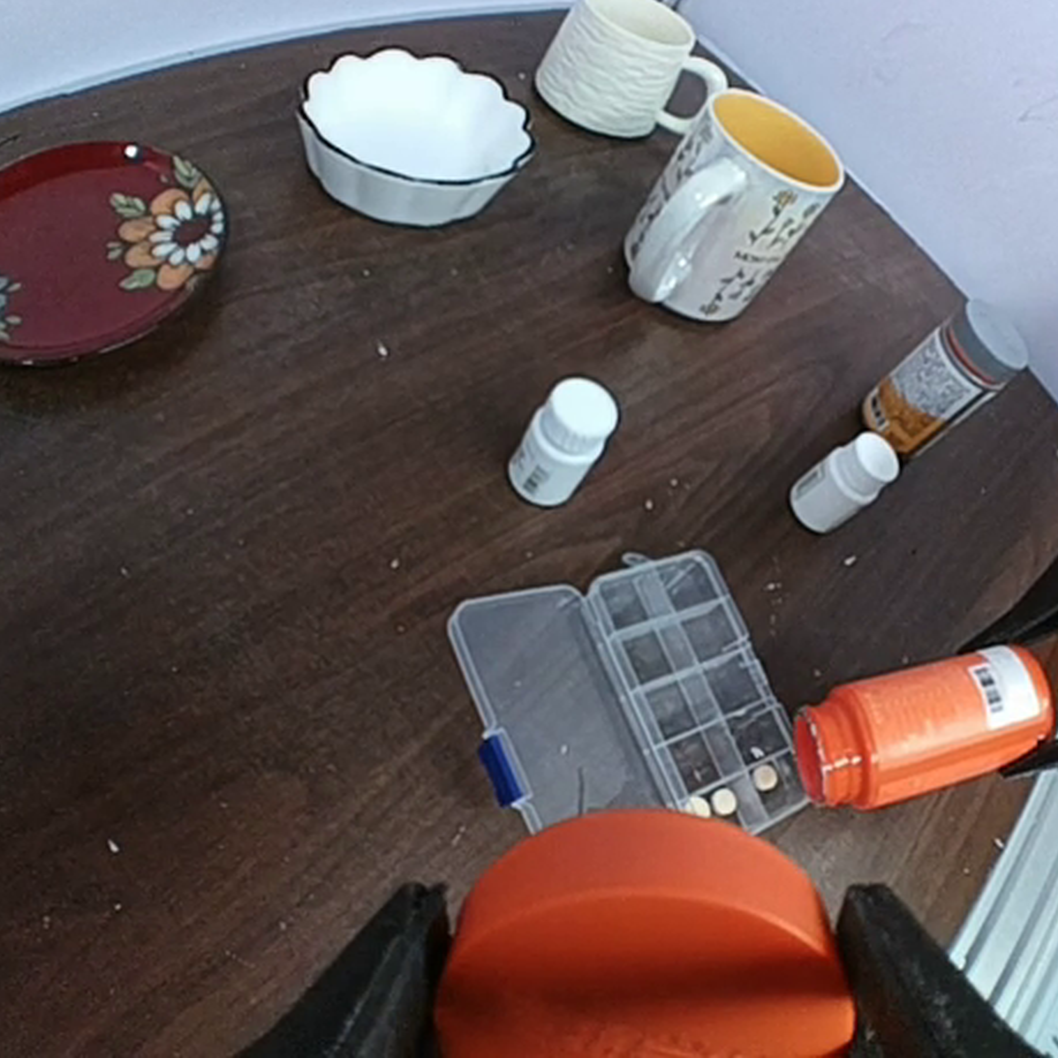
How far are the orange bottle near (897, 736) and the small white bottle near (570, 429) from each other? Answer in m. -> I get 0.177 m.
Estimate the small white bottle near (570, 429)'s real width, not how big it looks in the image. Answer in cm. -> Probably around 3.1 cm.
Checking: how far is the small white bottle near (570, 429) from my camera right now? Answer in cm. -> Its depth is about 31.2 cm.
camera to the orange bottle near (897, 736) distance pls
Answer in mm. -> 277 mm from the camera.
